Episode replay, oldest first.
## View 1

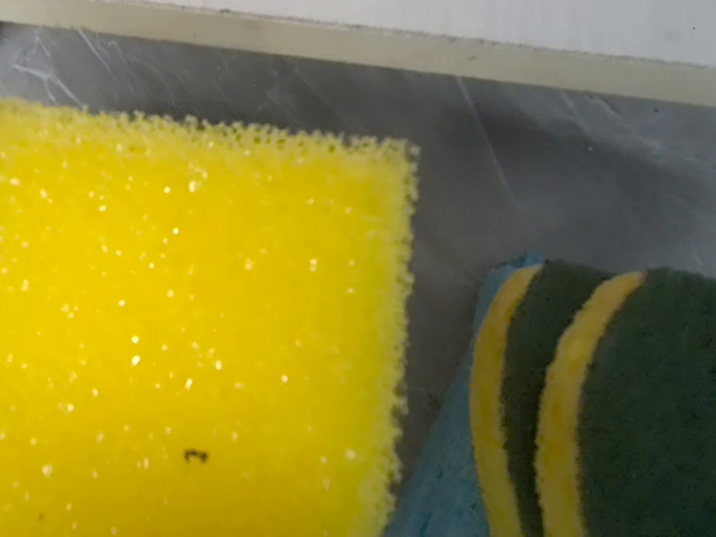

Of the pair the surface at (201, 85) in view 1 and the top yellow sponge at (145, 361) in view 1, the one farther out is the surface at (201, 85) in view 1.
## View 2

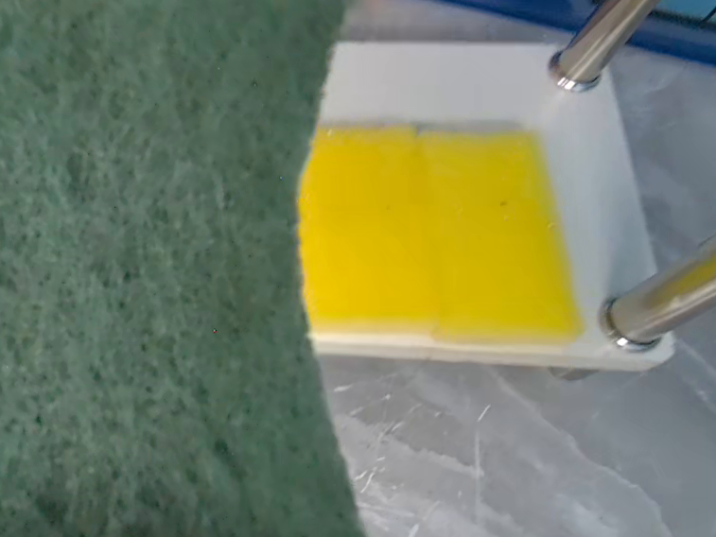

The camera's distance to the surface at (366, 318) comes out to 0.354 metres.
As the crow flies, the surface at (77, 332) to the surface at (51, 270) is 0.008 metres.
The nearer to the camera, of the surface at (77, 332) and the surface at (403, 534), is the surface at (77, 332).
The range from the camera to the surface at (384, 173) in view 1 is 0.103 metres.
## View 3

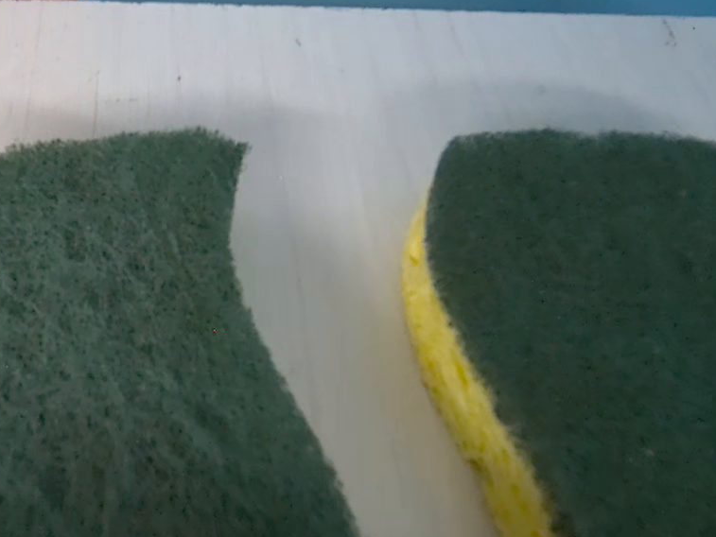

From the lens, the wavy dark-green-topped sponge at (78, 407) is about 0.086 metres away.
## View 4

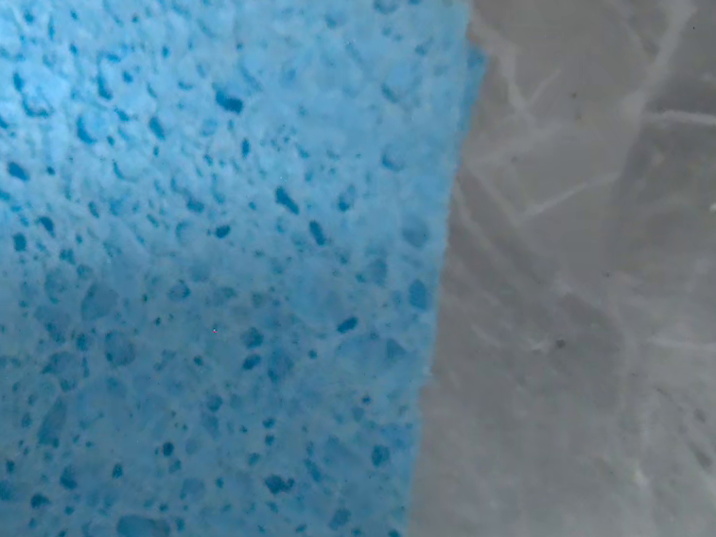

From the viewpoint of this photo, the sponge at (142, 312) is 0.077 metres away.
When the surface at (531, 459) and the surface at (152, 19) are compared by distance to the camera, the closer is the surface at (152, 19).
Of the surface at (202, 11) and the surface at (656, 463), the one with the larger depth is the surface at (656, 463).
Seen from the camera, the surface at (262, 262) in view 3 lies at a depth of 0.141 metres.
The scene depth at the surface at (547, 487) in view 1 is 0.161 metres.
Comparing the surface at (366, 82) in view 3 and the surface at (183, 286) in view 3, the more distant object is the surface at (366, 82) in view 3.
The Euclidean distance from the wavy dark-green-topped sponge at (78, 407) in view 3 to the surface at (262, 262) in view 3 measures 0.062 metres.
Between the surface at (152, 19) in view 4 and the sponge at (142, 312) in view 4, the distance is 0.034 metres.
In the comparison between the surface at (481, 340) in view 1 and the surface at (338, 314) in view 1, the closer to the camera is the surface at (338, 314) in view 1.
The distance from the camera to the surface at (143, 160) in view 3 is 0.117 metres.
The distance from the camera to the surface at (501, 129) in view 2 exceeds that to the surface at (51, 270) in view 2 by 0.371 metres.
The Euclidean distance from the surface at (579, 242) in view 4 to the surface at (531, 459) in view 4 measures 0.039 metres.
